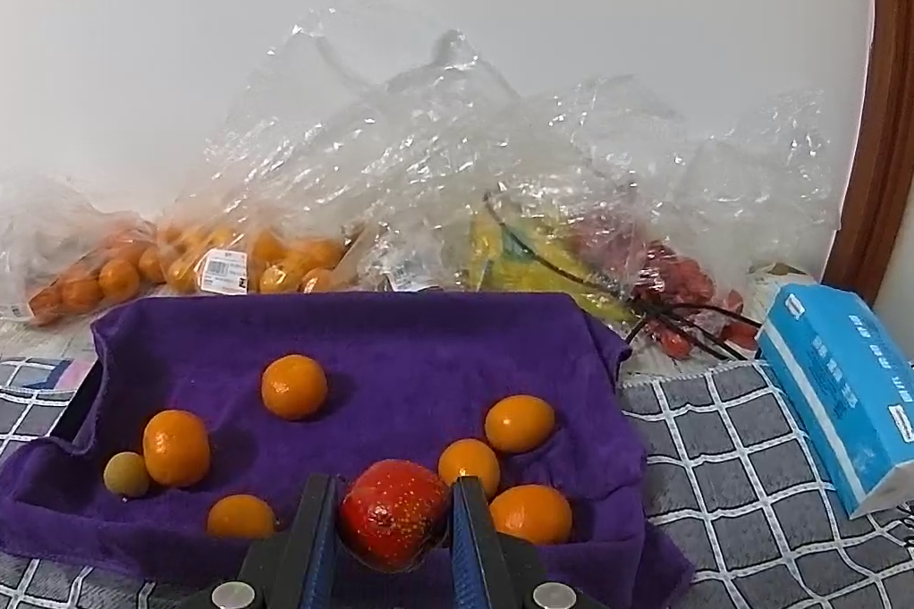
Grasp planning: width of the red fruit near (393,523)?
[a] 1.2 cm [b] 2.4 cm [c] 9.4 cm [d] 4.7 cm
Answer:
[b]
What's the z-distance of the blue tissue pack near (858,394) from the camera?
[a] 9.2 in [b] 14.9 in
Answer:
[a]
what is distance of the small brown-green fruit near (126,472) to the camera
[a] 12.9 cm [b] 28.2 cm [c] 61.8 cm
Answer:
[b]
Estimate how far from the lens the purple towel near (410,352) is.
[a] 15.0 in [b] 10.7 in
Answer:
[a]
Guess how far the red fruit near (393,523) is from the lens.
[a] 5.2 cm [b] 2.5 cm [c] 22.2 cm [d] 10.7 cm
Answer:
[d]
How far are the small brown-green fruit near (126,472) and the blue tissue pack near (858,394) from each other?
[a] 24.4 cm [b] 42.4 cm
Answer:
[b]
